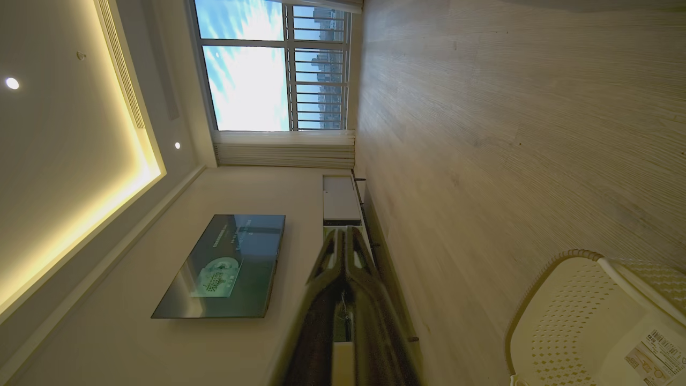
From where the picture was taken, the low cabinet at pixel (340, 200) is about 8.0 feet away.
The distance from the camera to the wall-mounted television at pixel (225, 265) comes out to 7.1 feet.
Looking at the basket at pixel (584, 316) and the spot at pixel (472, 227), the camera sits closer to the basket at pixel (584, 316).
